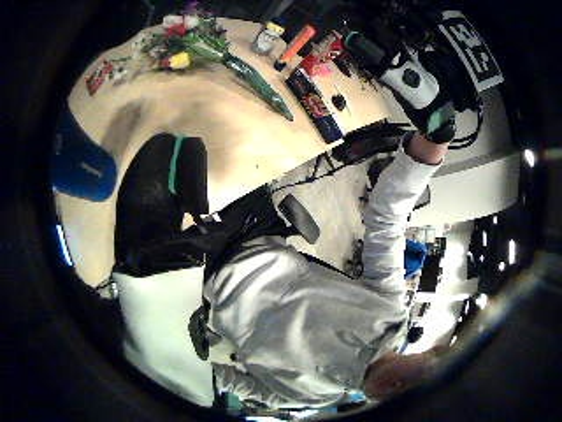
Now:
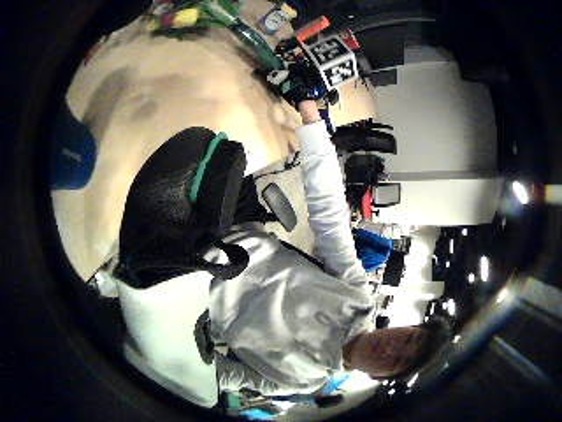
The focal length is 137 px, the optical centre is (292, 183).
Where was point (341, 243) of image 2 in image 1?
moved
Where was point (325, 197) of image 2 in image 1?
moved
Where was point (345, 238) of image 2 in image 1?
moved
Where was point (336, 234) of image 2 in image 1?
moved
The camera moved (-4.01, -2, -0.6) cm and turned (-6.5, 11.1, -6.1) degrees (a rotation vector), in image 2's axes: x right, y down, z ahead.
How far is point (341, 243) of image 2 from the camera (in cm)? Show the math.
Match in image 1: it moved, so can't triangulate
Depth ≈ 36.8 cm
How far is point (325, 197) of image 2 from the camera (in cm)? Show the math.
Match in image 1: it moved, so can't triangulate
Depth ≈ 37.8 cm
